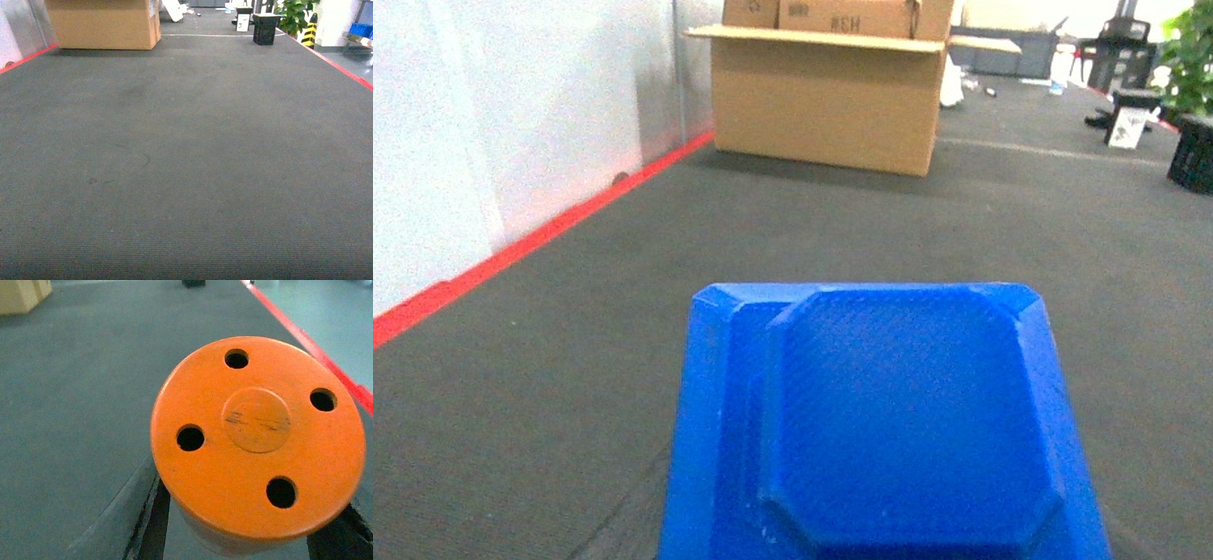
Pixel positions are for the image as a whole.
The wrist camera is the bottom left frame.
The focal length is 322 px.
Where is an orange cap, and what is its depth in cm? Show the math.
Pixel: (258, 437)
Edge pixels: (209, 343), (305, 535)
Apparent size = √((305 − 209)² + (535 − 343)²) = 215 px
Actual size ≈ 4.3 cm
Depth = focal length × actual size ÷ apparent size = 322 × 4.3 ÷ 215 = 6.4 cm
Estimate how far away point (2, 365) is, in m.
0.74
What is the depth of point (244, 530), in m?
0.06
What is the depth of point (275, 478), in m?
0.06
